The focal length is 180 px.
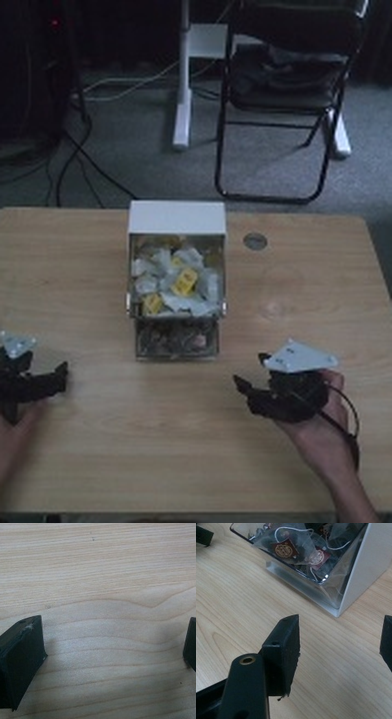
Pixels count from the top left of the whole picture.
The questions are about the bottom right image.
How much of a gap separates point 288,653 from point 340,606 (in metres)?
0.139

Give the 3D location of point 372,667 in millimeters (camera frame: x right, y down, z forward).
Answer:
(82, 48, 174)

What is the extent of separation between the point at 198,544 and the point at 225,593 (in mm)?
137

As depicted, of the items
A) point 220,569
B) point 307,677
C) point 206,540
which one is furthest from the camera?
point 206,540

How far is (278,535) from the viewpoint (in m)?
0.160

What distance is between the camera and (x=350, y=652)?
187 millimetres

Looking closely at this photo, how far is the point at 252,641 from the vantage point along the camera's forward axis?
0.208 m

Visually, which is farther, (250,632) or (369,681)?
(250,632)

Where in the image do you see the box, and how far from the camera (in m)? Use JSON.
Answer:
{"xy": [379, 560], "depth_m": 0.203}

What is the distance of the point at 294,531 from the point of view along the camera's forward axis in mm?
158

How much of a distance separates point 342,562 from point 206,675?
0.171m

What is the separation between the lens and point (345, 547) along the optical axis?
5.80 inches

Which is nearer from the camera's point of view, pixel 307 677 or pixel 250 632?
pixel 307 677

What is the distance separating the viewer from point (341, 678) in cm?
17.2

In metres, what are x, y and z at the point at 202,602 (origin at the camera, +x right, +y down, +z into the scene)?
(-0.115, -0.024, 0.250)

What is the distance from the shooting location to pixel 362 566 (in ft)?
0.570

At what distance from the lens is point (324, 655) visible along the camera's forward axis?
188 mm

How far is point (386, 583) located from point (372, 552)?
0.278ft
